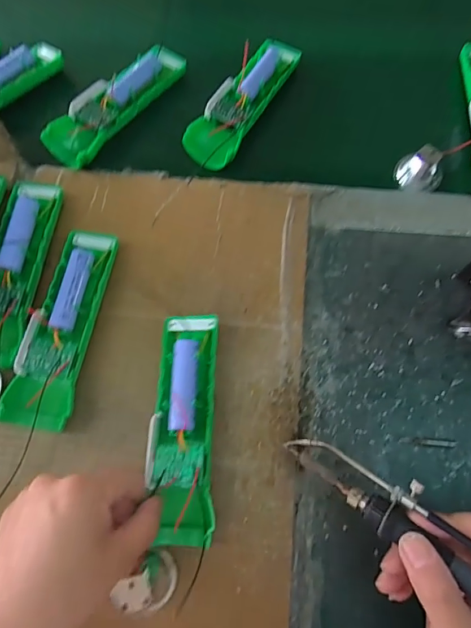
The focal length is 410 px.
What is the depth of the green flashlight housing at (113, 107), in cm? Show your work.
Edge pixels: (53, 157), (168, 50)
Physical size ≈ 15.6 cm
Apparent size = √((168 − 53)² + (157 − 50)²) = 157 px
Distance from the camera = focal length × physical size / apparent size = 410 × 15.6 / 157 = 40.7 cm
